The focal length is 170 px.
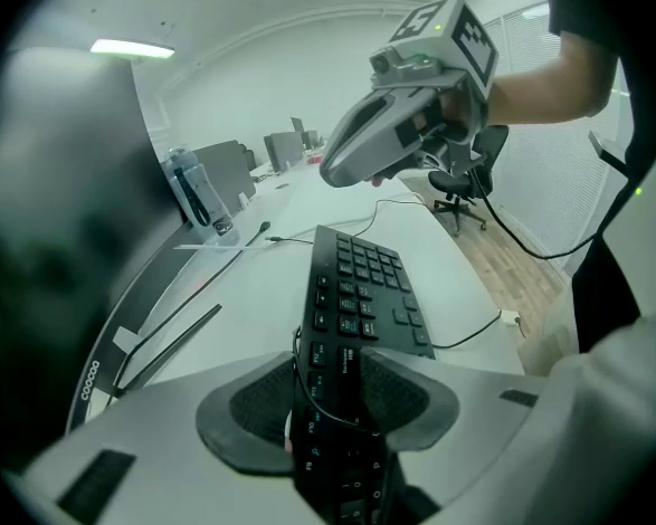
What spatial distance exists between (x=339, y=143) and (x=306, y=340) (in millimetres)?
150

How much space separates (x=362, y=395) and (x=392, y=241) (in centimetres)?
24.8

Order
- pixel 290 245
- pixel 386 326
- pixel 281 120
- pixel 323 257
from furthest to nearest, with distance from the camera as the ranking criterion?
1. pixel 281 120
2. pixel 290 245
3. pixel 323 257
4. pixel 386 326

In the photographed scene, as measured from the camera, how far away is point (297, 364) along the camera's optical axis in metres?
0.093

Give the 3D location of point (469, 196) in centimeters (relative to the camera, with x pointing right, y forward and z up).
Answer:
(135.0, 128.2, 64.3)

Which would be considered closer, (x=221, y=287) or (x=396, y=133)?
(x=396, y=133)

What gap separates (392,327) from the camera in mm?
124

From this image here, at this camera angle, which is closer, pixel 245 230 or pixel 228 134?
pixel 245 230

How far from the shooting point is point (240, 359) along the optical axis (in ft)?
0.565

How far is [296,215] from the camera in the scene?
443mm

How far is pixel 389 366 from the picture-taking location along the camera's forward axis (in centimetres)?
6.5

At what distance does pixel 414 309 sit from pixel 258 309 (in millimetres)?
198

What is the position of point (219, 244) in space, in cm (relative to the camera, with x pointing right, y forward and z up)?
(-25.5, 35.5, 4.5)

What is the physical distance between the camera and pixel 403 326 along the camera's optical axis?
0.417ft

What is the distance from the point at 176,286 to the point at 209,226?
16.0cm

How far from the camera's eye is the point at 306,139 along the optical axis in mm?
1871

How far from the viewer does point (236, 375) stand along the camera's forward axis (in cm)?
5.4

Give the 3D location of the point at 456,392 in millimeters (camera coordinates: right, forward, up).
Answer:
(41, 38, -41)

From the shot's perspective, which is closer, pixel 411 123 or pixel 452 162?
pixel 411 123

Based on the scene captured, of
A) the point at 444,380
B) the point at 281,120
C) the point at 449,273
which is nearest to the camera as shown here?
the point at 444,380

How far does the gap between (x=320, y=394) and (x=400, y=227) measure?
30.9 cm

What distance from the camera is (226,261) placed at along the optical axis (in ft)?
1.107

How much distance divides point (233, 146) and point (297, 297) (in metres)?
0.653
